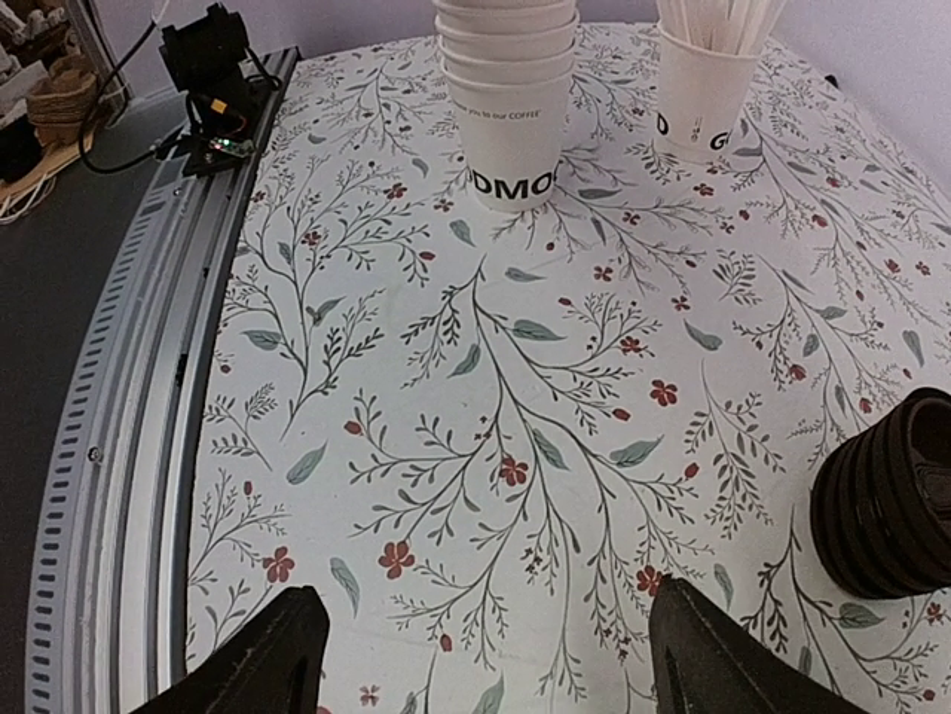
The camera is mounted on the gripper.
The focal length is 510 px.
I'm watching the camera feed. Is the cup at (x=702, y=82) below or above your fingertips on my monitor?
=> In the frame, the cup at (x=702, y=82) is above the fingertips.
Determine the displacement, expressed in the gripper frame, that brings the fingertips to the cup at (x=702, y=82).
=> The cup at (x=702, y=82) is 16.9 cm right, 13.6 cm up and 31.2 cm forward.
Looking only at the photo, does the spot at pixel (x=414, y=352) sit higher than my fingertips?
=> Yes.
